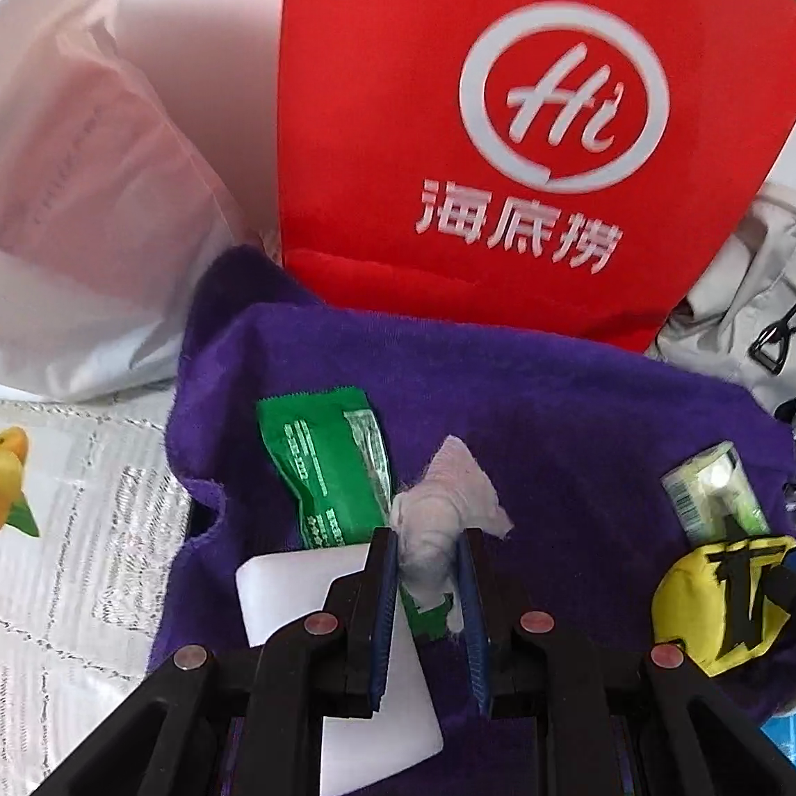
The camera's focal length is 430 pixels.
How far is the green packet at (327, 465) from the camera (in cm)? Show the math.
Physical span: about 4.8 cm
Endpoints: (283, 480), (384, 448)
Span in the image = sqrt((384 - 283)^2 + (480 - 448)^2) = 106 px
Distance from the camera = focal length * physical span / span in the image = 430 * 4.8 / 106 = 19.5 cm
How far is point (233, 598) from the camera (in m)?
0.134
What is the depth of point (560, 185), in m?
0.154
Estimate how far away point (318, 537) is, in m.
0.171
